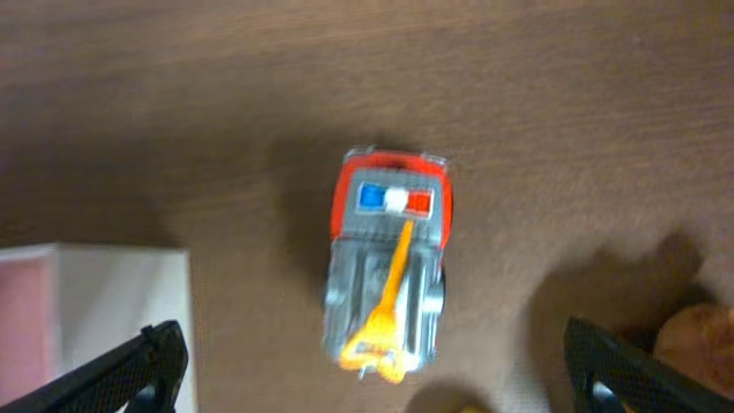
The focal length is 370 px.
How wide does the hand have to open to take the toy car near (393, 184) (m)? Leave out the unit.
0.048
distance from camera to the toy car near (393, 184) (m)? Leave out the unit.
0.154
